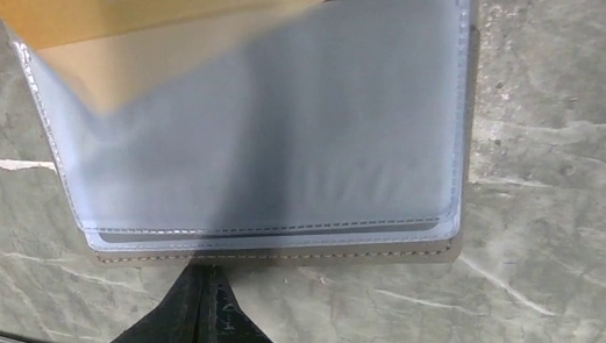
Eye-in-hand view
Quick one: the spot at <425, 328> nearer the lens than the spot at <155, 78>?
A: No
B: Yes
A
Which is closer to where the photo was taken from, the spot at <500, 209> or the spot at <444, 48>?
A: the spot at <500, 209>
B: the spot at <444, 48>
B
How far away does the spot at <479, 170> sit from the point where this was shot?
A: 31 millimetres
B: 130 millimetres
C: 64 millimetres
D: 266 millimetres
B
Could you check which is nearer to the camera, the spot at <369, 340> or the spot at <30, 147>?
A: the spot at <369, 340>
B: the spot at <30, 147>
B
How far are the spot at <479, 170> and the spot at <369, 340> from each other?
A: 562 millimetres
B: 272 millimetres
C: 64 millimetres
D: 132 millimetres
C
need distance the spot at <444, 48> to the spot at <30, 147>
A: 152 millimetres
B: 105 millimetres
B
